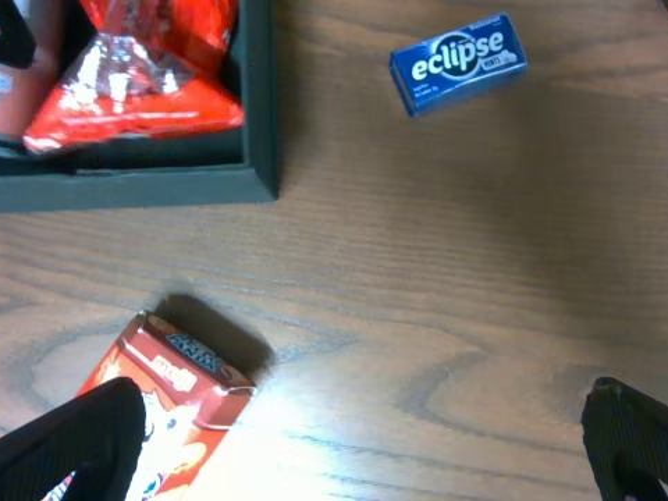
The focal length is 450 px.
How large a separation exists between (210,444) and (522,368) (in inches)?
7.37

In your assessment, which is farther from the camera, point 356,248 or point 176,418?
point 356,248

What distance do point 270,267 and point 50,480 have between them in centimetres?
21.4

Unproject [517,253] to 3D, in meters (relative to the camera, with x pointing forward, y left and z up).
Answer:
(0.280, -0.116, -0.002)

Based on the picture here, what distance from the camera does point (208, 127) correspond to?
247mm

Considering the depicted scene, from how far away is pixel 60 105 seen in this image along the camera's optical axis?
23.3 cm

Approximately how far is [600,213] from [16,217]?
0.365m

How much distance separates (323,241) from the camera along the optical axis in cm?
28.1

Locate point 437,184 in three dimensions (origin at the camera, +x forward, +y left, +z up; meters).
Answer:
(0.284, -0.066, 0.042)

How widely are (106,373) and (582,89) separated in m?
0.334

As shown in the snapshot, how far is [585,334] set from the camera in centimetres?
27.5

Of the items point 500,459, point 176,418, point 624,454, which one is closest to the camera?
point 624,454

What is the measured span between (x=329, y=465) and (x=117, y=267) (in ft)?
0.570

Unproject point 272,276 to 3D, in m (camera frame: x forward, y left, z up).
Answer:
(0.279, 0.037, -0.016)

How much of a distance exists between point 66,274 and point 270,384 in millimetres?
139

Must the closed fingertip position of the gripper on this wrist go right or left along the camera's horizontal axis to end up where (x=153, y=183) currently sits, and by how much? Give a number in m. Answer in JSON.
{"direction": "left", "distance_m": 0.088}

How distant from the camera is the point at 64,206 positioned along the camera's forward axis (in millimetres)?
268

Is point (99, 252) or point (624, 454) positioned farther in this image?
point (99, 252)

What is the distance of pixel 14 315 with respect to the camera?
0.278 meters

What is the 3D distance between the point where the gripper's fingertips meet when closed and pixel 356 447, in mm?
194

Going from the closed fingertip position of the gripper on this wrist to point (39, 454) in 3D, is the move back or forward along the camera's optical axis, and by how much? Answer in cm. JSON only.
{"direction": "back", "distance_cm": 3.0}

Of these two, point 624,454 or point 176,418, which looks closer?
point 624,454

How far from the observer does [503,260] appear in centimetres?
27.9

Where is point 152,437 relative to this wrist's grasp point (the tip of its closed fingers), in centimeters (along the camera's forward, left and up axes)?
(13.4, 9.5, -5.8)

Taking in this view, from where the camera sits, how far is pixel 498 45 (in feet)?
0.875

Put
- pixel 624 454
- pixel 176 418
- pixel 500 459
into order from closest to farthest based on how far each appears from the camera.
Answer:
1. pixel 624 454
2. pixel 176 418
3. pixel 500 459

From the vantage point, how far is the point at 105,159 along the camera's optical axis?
11.15 inches
